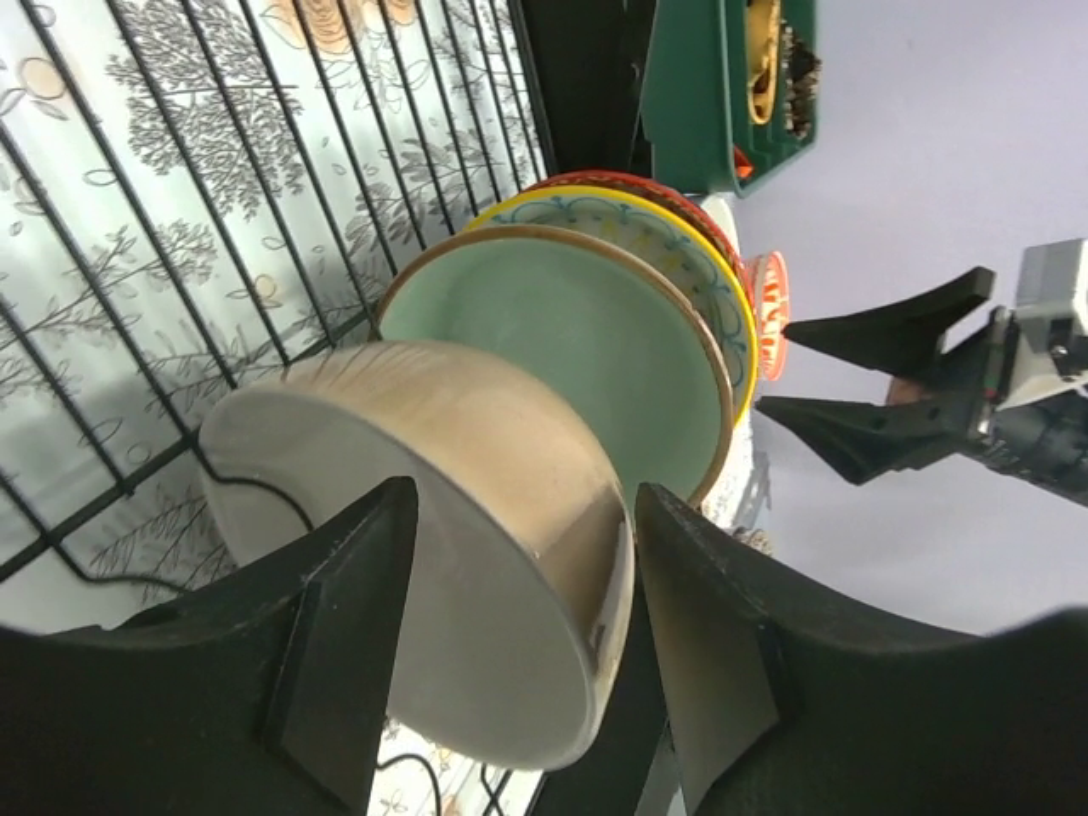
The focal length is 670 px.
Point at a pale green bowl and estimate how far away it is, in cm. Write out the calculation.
Pixel: (549, 298)
Edges: (436, 246), (728, 446)
Span in the image = √((728 − 436)² + (446 − 246)²) = 354 px
Actual span ≈ 10.4 cm
Distance from the camera = focal length × actual span ÷ span in the image = 670 × 10.4 ÷ 354 = 19.7 cm
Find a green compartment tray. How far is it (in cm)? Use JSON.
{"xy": [697, 60], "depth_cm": 32.8}
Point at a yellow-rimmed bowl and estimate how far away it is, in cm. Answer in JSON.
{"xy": [640, 228], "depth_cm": 21.1}
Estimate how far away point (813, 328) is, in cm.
43.1
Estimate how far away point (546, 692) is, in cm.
14.1
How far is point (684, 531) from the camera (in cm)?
10.8
